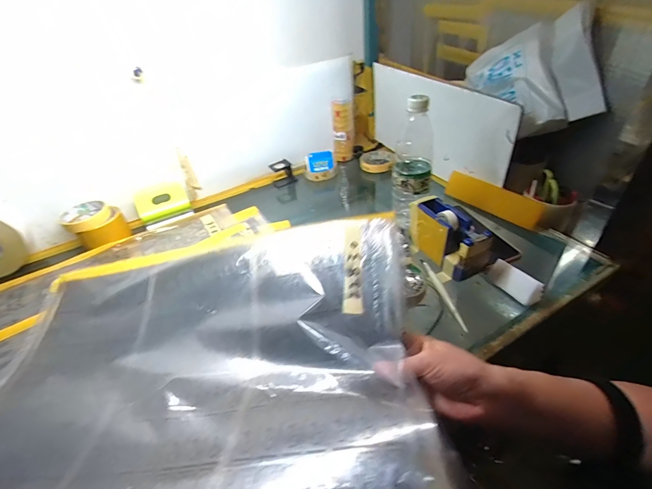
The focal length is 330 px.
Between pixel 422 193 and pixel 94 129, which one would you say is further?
pixel 94 129

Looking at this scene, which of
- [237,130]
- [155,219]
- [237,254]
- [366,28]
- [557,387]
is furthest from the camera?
[237,130]

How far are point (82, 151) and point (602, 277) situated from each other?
113.0 cm

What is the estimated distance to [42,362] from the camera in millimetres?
453

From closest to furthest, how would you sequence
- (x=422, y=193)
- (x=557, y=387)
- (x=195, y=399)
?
(x=557, y=387), (x=195, y=399), (x=422, y=193)

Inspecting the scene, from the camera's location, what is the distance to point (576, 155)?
1.792ft

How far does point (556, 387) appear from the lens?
1.013ft

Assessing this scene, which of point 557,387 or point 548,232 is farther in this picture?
point 548,232

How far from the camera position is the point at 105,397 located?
37.7cm

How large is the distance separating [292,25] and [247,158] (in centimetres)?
40.1

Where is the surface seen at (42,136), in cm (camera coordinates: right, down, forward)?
(-67.2, -25.5, 78.6)

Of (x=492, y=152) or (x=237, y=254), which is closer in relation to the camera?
(x=237, y=254)

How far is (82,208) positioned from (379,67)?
0.743 metres

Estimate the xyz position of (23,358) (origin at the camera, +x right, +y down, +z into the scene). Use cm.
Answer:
(-42.3, 16.0, 46.4)

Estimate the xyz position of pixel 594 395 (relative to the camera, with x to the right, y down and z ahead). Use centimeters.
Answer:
(24.9, 14.0, 30.9)

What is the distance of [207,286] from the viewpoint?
441 millimetres

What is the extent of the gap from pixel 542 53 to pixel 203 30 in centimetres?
82.9

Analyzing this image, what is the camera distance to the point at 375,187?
1.067 m

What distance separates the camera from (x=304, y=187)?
0.863m

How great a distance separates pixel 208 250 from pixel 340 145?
0.524 m

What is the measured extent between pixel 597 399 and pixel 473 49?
790 millimetres

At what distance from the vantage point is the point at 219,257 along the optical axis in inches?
17.92

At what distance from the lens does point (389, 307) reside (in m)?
0.353
